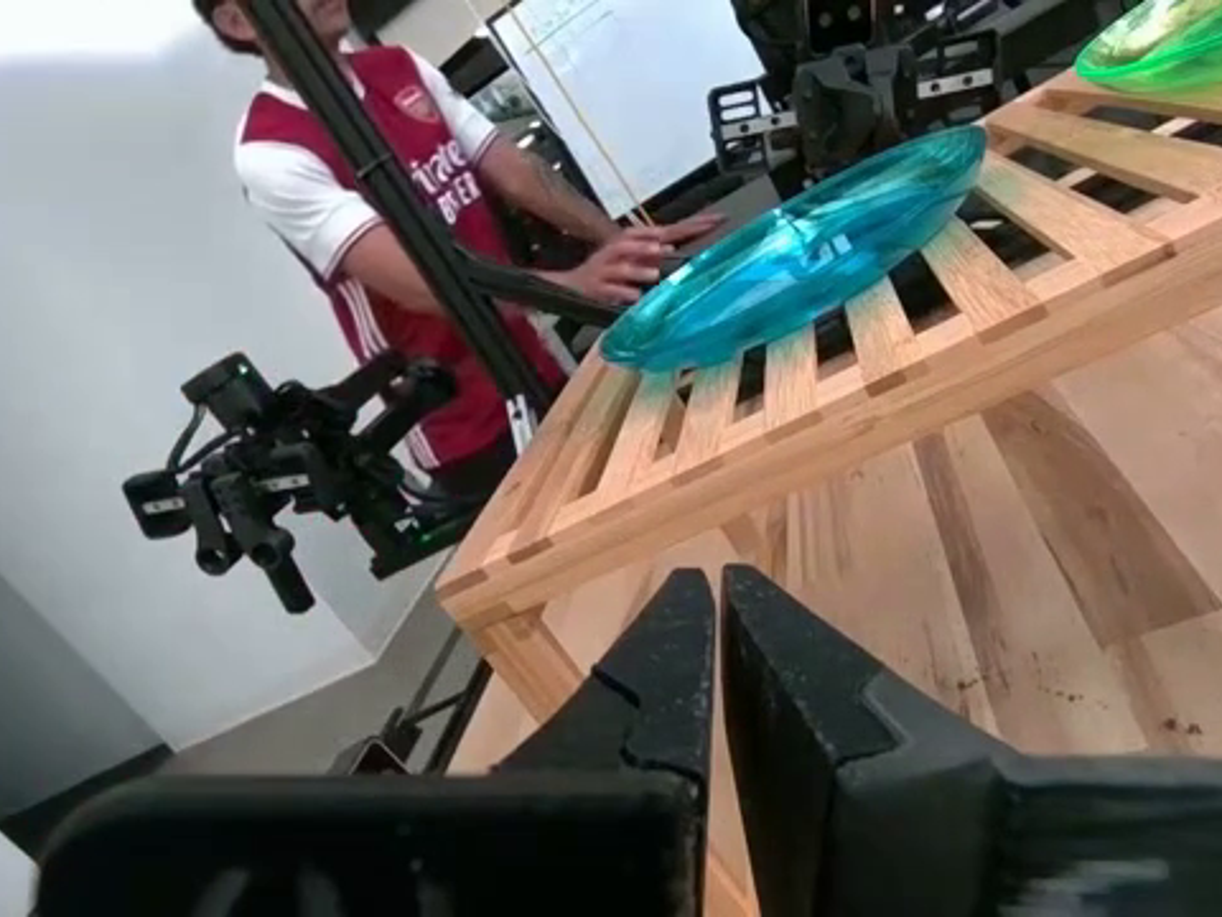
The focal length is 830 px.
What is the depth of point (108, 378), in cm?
297.3
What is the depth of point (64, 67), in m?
2.711
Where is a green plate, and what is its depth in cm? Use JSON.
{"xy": [1187, 42], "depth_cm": 26.6}
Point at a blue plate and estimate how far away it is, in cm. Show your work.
Location: (813, 253)
Edge pixels: (616, 363), (981, 160)
Apparent size = √((981 − 616)² + (363 − 160)²) = 418 px
Actual size ≈ 13.2 cm
Distance = focal length × actual size / apparent size = 830 × 13.2 / 418 = 26.2 cm
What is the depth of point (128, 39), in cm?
278.3
